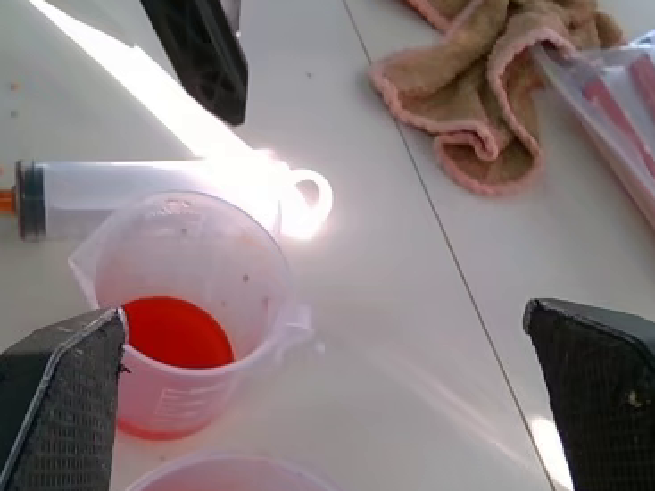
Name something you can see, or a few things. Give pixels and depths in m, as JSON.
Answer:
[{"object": "little red liquid", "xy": [175, 332], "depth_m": 0.300}]

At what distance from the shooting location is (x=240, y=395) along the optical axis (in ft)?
1.082

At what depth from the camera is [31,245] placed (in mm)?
334

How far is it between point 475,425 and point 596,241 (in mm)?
173

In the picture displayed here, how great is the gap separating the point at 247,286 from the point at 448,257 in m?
0.166

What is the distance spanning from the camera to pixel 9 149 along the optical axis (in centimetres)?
36.1

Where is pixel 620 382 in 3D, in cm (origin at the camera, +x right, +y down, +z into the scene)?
(3.2, 1.5, 8.0)

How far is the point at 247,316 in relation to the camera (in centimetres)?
30.1

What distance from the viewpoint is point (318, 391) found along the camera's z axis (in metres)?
0.345

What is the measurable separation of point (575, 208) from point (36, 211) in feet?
1.122

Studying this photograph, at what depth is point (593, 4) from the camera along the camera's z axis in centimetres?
59.0

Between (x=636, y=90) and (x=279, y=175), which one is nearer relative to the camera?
(x=279, y=175)

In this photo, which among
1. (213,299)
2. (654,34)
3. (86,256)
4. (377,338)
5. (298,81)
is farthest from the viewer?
(654,34)

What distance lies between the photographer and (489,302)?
41.4cm

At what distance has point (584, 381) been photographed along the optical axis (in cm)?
8.8

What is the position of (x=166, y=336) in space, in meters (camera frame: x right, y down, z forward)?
(-0.069, 0.039, 0.297)

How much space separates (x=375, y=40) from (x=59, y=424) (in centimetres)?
48.2

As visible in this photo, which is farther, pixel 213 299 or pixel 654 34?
pixel 654 34
